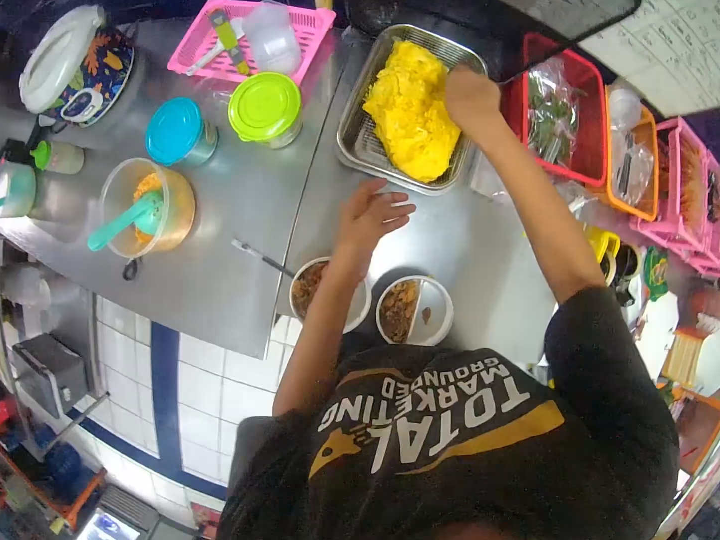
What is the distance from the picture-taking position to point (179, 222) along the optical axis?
1.573 ft

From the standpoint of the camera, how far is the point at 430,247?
580 millimetres

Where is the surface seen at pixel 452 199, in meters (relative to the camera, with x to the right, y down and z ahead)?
(0.179, -0.137, 0.570)

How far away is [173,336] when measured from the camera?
4.581 ft

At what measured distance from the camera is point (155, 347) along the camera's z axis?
1.40m

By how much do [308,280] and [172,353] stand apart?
138.5 centimetres

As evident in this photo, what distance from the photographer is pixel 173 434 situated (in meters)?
1.46

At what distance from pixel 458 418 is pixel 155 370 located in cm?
176.8

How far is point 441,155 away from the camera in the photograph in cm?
47.1

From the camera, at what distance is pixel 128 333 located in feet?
4.47

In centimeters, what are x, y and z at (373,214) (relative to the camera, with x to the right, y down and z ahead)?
(1.6, -6.6, 36.6)

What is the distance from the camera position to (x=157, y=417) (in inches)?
58.56

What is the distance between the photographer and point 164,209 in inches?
15.64

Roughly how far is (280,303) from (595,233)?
25.43 inches

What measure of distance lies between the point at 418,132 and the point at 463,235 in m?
0.22

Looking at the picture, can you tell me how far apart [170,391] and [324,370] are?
1.61 m

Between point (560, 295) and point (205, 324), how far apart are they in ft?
2.00

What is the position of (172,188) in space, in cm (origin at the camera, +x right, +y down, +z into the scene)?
(-34.1, -14.2, 47.0)
